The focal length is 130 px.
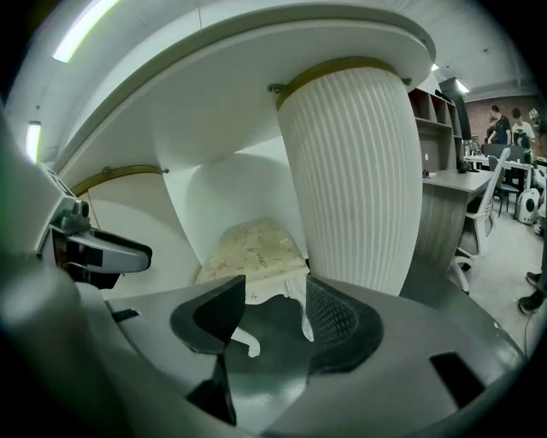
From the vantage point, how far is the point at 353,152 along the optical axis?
149 mm

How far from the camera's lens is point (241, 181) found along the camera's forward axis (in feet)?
1.63

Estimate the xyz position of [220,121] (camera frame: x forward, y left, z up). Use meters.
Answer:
(0.250, 0.126, 0.218)

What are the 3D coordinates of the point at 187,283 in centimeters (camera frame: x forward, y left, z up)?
(41.5, 34.1, -26.5)

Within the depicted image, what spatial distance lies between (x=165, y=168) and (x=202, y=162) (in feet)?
0.46

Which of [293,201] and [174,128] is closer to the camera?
[174,128]

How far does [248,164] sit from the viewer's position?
47.9cm

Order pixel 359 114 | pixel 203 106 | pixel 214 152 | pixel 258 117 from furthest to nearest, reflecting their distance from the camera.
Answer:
pixel 214 152 > pixel 258 117 > pixel 203 106 > pixel 359 114

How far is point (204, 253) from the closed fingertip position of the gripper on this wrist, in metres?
0.56

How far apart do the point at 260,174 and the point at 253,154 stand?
0.276 ft

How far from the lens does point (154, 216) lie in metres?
0.33

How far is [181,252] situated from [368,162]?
0.62 metres

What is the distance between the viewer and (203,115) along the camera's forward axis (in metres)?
0.21

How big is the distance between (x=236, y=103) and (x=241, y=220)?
0.42 meters

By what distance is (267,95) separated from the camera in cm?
20.3

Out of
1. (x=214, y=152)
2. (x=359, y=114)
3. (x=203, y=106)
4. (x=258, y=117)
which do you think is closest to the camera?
(x=359, y=114)

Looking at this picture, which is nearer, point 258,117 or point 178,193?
point 258,117

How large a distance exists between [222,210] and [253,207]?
0.13 metres

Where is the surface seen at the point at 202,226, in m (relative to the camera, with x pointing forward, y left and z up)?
(0.520, 0.317, -0.047)

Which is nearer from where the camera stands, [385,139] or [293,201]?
[385,139]

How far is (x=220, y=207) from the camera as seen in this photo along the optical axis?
51.6cm

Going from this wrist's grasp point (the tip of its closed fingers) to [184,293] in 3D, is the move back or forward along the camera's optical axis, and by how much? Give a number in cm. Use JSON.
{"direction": "back", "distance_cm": 5.2}

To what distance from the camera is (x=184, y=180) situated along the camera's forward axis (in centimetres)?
45.5

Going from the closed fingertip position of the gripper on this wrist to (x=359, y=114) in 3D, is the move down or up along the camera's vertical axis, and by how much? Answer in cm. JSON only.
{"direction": "up", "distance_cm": 17.9}

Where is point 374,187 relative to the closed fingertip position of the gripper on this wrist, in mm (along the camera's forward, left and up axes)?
(47, -147, 92)

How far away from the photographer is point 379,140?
126 mm

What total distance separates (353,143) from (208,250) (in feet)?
2.08
